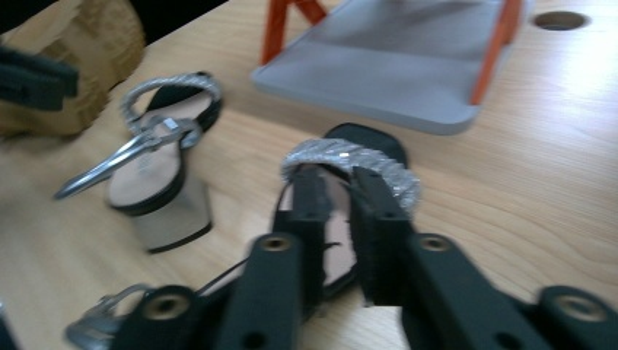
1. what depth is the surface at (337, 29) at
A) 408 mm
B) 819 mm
A
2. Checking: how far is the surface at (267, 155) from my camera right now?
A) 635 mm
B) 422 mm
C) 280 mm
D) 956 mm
C
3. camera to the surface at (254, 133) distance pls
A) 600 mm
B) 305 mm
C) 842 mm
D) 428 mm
B
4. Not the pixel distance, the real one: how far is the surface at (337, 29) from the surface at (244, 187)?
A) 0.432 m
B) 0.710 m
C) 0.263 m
C
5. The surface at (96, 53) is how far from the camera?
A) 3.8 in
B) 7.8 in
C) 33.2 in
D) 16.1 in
D
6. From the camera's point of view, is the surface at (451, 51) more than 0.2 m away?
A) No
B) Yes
B
